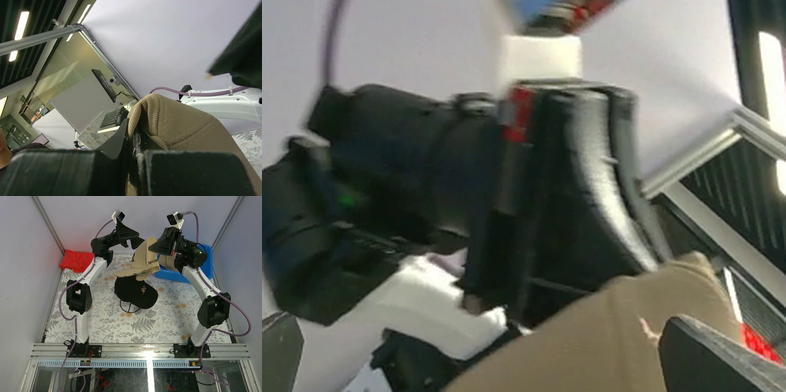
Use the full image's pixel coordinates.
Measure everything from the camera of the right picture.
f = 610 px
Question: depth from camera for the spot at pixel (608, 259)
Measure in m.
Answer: 0.242

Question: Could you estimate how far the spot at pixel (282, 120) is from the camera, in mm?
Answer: 708

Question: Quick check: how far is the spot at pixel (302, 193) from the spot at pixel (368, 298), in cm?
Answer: 7.5

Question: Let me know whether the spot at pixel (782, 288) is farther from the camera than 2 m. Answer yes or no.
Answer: yes

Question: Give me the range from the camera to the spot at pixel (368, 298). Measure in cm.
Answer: 35.0

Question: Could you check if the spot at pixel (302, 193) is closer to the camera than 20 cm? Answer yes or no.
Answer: no

